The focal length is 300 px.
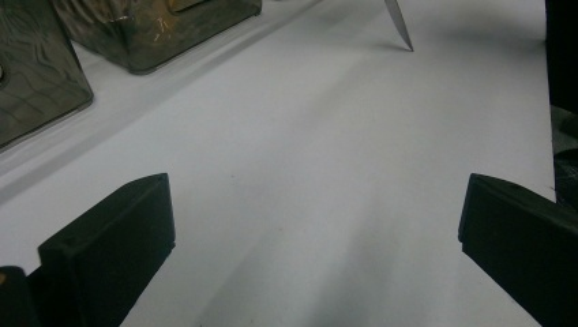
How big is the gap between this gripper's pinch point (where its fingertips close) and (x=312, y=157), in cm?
6.6

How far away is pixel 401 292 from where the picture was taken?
132mm

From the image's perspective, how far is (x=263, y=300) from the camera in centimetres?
12.3

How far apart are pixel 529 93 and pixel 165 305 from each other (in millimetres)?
322

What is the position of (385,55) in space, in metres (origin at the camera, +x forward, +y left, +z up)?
(0.272, -0.088, 0.100)

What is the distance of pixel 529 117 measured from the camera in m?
0.235

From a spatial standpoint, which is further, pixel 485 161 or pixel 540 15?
pixel 540 15

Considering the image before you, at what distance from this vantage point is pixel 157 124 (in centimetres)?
17.9

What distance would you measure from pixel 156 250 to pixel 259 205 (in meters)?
0.075

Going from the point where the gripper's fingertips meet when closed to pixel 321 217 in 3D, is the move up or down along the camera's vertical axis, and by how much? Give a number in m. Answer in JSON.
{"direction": "down", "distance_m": 0.020}

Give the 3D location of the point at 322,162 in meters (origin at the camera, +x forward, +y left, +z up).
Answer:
(0.177, -0.020, 0.000)

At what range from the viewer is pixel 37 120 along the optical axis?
6.25 inches

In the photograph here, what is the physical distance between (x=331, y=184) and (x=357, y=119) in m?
0.063

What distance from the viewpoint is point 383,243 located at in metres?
0.147

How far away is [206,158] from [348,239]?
0.290ft

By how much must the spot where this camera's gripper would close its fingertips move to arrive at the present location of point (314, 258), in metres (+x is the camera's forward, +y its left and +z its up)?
(0.024, -0.002, -0.037)

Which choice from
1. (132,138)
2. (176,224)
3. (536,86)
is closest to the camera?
(176,224)

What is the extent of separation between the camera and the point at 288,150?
0.180 metres

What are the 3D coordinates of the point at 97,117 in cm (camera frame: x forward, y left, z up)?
(17.7, 11.5, 2.7)

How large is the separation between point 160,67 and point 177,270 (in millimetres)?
153

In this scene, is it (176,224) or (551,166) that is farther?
(551,166)

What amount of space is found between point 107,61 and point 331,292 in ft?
0.704

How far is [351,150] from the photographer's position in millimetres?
186

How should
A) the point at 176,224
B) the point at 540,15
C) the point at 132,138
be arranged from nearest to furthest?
the point at 176,224
the point at 132,138
the point at 540,15

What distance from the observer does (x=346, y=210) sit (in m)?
0.157

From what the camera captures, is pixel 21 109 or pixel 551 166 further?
pixel 551 166

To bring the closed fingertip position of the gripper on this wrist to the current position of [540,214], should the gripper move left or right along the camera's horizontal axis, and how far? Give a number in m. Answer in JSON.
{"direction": "right", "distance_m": 0.041}
